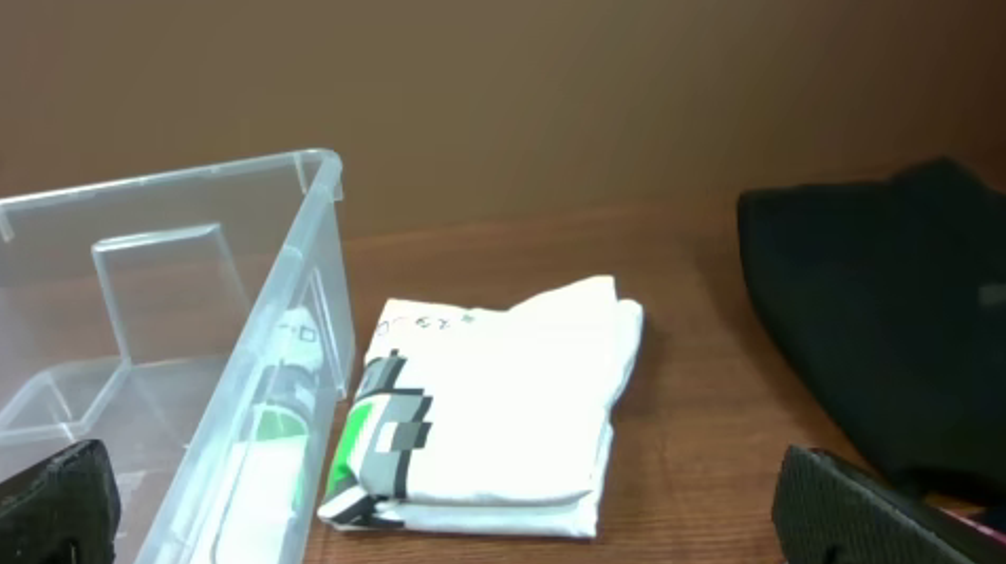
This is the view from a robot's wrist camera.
Pushing the garment at pixel (476, 440) to the container at pixel (119, 311) moves it, in depth from the camera, farther
direction to move the garment at pixel (476, 440) to reach the container at pixel (119, 311), left or right: left
The vertical direction in the picture that takes the container at pixel (119, 311) to the garment at pixel (476, 440) is down.
